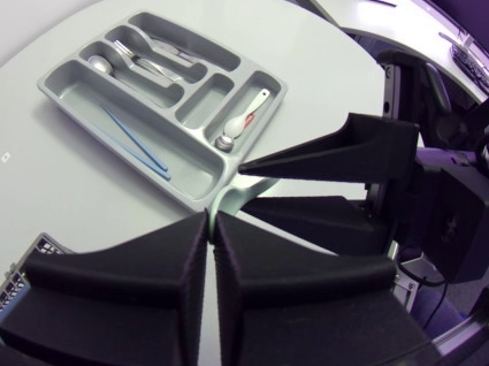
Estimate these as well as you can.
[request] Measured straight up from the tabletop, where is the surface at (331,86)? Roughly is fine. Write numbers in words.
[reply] Zero centimetres.
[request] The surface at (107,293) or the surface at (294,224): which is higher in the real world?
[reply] The surface at (107,293).
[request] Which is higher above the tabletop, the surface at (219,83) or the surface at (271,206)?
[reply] The surface at (271,206).
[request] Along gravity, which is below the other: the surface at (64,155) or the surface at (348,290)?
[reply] The surface at (64,155).
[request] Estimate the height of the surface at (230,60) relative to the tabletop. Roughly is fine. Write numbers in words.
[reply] Three centimetres.
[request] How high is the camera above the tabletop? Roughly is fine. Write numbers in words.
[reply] Thirty-five centimetres.
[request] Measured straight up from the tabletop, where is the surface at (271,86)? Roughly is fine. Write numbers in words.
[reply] Two centimetres.
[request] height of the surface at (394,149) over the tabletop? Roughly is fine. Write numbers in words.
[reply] Twenty-six centimetres.
